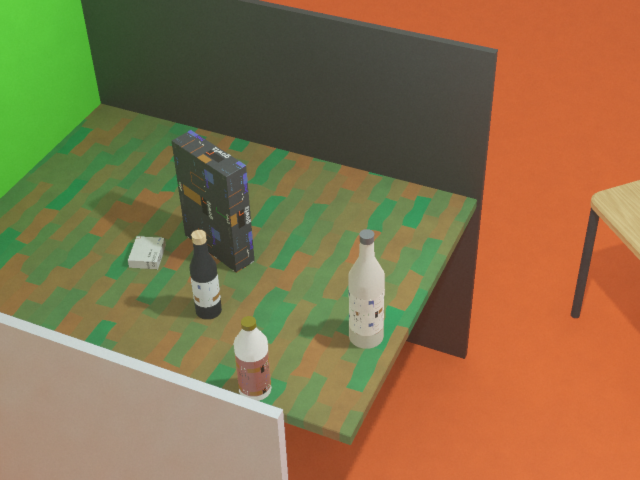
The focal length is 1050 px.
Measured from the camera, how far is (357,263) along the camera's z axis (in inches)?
85.89

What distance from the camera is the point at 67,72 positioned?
2862mm

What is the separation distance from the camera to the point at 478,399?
2.965 metres

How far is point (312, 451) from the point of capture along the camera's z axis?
2.844 meters

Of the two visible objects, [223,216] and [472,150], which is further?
[472,150]

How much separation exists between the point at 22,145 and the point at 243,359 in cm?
102.1

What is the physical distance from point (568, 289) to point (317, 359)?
1.272 metres

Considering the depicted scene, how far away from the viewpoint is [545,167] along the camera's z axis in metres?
3.752

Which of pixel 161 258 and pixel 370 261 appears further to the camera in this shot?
pixel 161 258

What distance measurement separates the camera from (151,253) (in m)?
2.521

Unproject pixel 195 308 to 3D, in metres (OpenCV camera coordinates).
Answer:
(-0.283, 0.156, 2.388)

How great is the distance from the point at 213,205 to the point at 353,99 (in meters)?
0.488

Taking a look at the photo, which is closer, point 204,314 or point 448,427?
point 204,314

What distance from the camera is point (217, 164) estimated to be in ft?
7.677

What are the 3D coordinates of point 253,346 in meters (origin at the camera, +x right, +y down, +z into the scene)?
(-0.133, 0.213, 2.107)

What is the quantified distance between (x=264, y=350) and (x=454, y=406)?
98.9 cm

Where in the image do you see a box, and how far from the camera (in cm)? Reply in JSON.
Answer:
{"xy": [147, 252], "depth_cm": 252.4}

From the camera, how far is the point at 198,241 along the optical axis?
2.249 m
